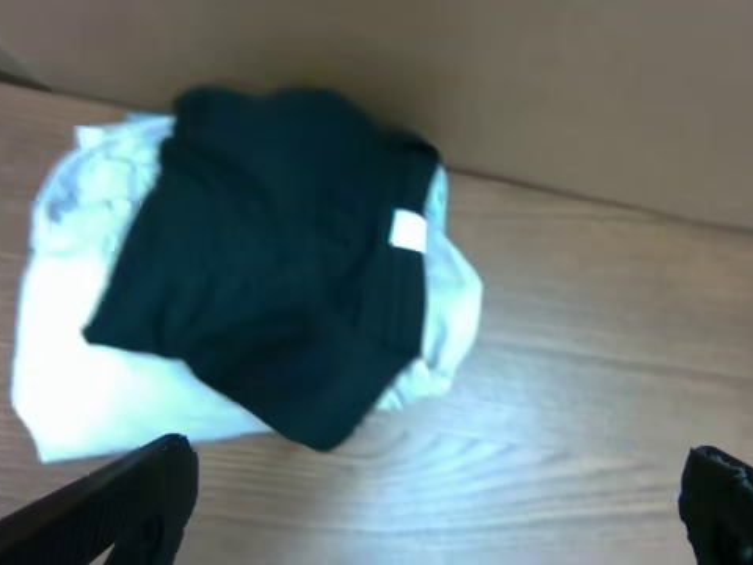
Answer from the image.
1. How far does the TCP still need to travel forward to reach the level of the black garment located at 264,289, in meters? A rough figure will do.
Depth-wise, along the approach, the black garment located at 264,289 lies in front of the fingers by 0.23 m.
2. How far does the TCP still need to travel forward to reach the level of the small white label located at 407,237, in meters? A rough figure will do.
Depth-wise, along the approach, the small white label located at 407,237 lies in front of the fingers by 0.28 m.
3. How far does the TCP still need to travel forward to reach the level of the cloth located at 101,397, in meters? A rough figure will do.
Depth-wise, along the approach, the cloth located at 101,397 lies in front of the fingers by 0.19 m.
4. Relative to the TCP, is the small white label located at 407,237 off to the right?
Nope.
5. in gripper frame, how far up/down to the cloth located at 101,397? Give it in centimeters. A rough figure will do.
The gripper's vertical error to the cloth located at 101,397, expressed in its own frame, is 13 cm down.
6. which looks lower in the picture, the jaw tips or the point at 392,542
The point at 392,542 is lower in the picture.
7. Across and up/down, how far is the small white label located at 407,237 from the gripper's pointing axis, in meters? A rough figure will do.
To line the gripper up with the small white label located at 407,237 in its own frame, it should move 0.03 m to the left and 0.06 m down.
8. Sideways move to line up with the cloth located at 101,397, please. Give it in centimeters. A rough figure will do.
Laterally, the cloth located at 101,397 lies away from the gripper tips by 22 cm to the left.
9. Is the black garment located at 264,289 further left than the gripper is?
Yep.
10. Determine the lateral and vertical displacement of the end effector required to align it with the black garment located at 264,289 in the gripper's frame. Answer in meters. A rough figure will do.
In gripper coordinates, pointing the fingers straight at the black garment located at 264,289 calls for a shift of 0.12 m to the left and 0.08 m down.
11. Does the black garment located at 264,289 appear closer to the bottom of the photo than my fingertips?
Nope.
